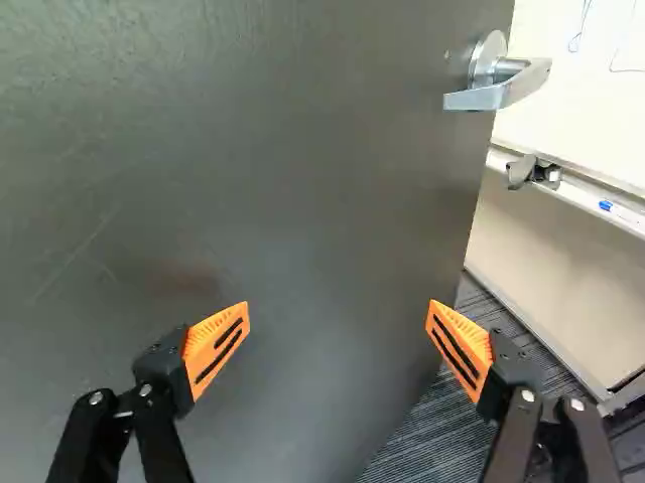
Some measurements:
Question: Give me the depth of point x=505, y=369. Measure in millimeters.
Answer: It's roughly 109 mm from the lens.

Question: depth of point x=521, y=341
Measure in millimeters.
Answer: Maybe 1008 mm.

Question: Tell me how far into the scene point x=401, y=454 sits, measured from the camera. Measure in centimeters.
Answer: 81.5 cm.

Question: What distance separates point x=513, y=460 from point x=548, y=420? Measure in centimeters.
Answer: Best guess: 3.6 cm.

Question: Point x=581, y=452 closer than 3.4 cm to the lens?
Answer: no

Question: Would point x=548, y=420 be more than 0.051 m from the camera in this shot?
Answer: yes

